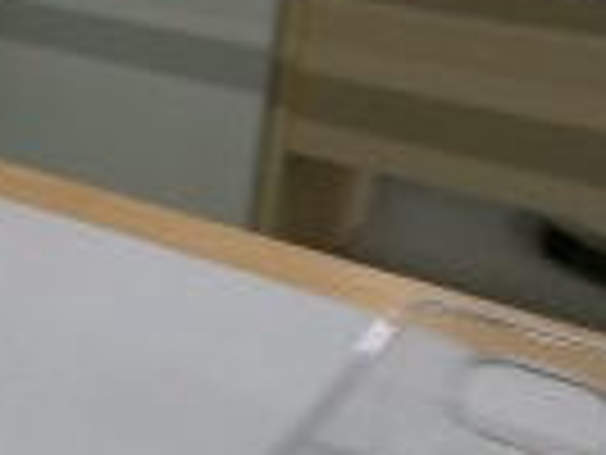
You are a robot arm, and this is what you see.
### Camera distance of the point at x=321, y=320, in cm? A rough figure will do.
That's 50 centimetres.

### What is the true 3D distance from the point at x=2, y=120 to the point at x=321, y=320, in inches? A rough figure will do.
Looks like 58 inches.

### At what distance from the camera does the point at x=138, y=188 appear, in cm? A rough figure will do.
178 centimetres, roughly.

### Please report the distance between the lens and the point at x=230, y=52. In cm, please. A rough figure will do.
The depth is 163 centimetres.

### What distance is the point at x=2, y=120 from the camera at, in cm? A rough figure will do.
Maybe 184 centimetres.

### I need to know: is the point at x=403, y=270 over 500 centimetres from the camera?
No.

